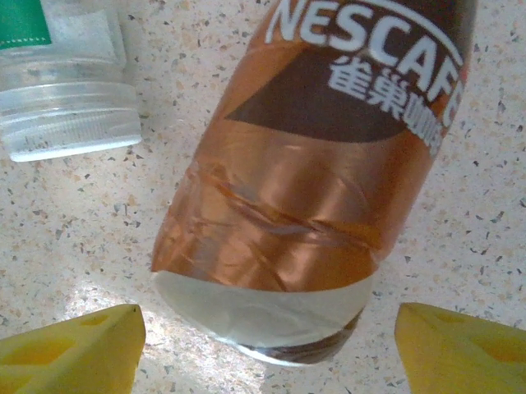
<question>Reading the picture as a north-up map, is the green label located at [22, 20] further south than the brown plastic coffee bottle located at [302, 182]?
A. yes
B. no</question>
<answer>B</answer>
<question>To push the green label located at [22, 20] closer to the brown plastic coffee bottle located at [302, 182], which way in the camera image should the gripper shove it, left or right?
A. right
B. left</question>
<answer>A</answer>
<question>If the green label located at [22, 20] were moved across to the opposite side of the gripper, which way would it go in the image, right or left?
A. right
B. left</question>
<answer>A</answer>
